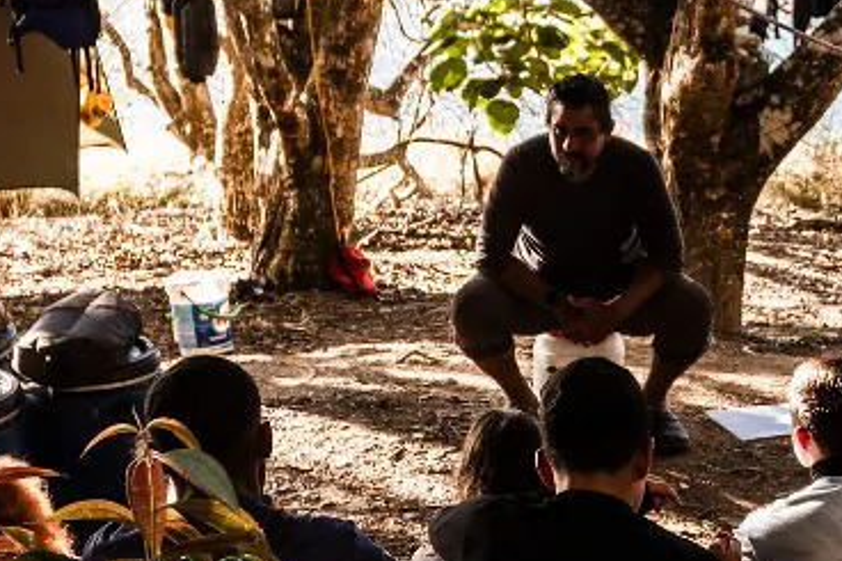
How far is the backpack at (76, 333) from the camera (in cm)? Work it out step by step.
Edges: (12, 351), (158, 351)
Real size: about 30.1 cm
Apparent size = 158 - 12 = 146 px
Focal length: about 1860 px
Depth = focal length * real size / apparent size = 1860 * 30.1 / 146 = 383.5 cm
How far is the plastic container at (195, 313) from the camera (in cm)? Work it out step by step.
Edges: (199, 271), (199, 353)
Real size: about 24.3 cm
Apparent size = 353 - 271 = 82 px
Depth = focal length * real size / apparent size = 1860 * 24.3 / 82 = 551.2 cm
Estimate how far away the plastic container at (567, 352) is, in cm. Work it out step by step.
Edges: (531, 362), (625, 362)
Real size: about 23.9 cm
Apparent size = 625 - 531 = 94 px
Depth = focal length * real size / apparent size = 1860 * 23.9 / 94 = 472.9 cm
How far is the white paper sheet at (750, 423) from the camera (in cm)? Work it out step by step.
Edges: (709, 418), (789, 412)
Real size: about 21.6 cm
Apparent size = sqrt((789 - 709)^2 + (418 - 412)^2) = 80 px
Depth = focal length * real size / apparent size = 1860 * 21.6 / 80 = 502.2 cm
